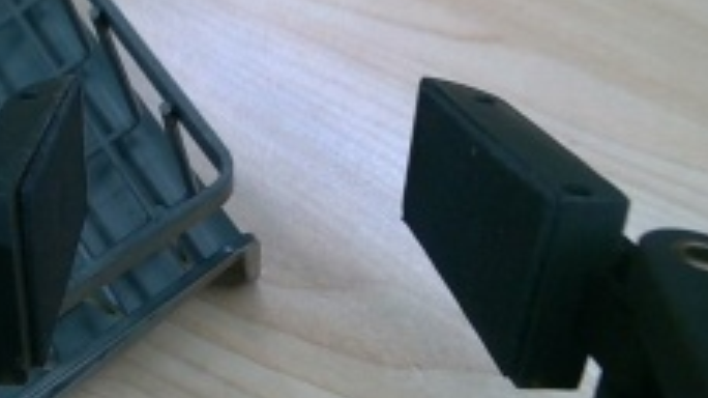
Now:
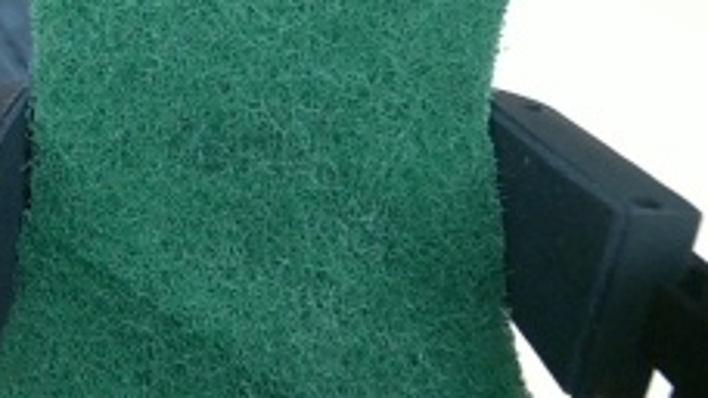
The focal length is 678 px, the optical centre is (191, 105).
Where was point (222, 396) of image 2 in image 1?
out of view
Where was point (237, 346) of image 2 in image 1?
out of view
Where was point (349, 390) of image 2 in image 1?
out of view
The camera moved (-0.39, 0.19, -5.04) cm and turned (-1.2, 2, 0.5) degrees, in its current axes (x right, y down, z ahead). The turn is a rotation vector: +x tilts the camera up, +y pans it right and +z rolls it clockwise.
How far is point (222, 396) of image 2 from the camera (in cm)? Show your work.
In image 1: out of view, so can't triangulate
Estimated depth ≈ 7.8 cm
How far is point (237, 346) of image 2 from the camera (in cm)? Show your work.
In image 1: out of view, so can't triangulate
Estimated depth ≈ 7.9 cm
